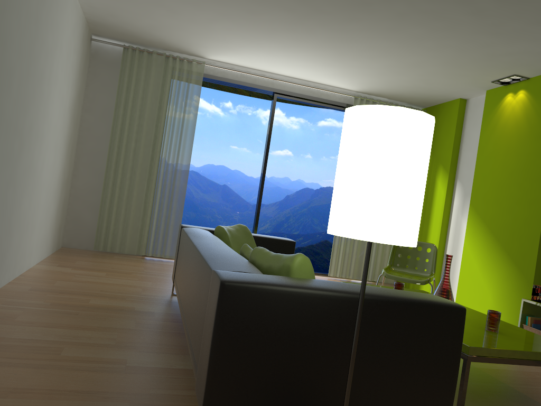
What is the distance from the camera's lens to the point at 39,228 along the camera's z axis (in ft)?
14.7

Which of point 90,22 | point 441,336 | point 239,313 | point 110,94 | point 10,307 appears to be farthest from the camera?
point 110,94

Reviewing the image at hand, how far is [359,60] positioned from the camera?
5.22m

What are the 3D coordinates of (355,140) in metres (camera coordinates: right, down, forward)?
(0.25, -0.19, 1.40)

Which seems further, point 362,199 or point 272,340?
point 272,340

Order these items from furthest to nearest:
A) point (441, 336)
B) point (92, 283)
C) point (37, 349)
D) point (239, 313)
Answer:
1. point (92, 283)
2. point (37, 349)
3. point (441, 336)
4. point (239, 313)

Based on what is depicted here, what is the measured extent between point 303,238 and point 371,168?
11415mm

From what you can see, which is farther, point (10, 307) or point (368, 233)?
point (10, 307)

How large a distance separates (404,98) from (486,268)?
8.52 ft

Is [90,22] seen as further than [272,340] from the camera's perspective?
Yes

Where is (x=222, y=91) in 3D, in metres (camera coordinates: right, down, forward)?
(-1.28, -2.96, 12.42)

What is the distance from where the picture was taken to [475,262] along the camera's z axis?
17.7 feet

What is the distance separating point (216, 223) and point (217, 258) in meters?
10.4

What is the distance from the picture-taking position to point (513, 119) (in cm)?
512

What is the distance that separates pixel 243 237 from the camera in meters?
3.84

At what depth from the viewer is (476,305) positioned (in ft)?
17.3

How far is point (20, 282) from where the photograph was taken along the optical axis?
374 centimetres

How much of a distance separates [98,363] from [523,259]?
415cm

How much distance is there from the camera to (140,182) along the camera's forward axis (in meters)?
5.90

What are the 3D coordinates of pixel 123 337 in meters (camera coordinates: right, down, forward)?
(-0.87, 0.80, 2.78)

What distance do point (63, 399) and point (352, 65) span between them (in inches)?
182

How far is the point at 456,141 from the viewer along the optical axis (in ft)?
20.1

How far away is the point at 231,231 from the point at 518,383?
2.26 meters
